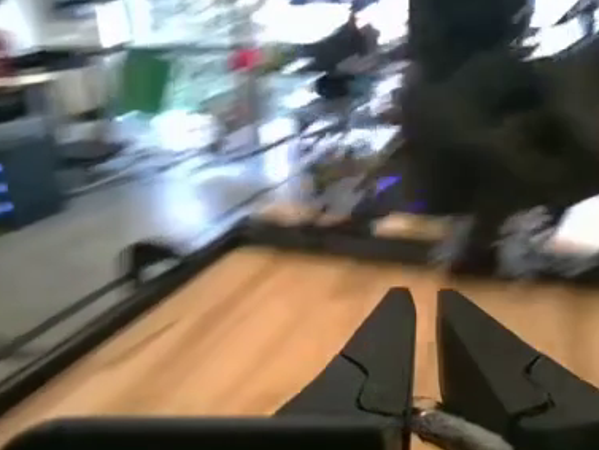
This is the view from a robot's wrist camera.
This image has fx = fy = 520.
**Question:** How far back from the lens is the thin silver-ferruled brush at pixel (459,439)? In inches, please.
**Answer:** 3.1

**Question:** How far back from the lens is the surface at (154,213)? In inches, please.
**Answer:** 138.0

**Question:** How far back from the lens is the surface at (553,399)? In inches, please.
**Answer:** 2.3

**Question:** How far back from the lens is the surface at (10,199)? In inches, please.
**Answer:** 132.5

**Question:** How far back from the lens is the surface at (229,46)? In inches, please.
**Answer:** 163.4

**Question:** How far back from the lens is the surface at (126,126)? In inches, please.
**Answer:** 180.4

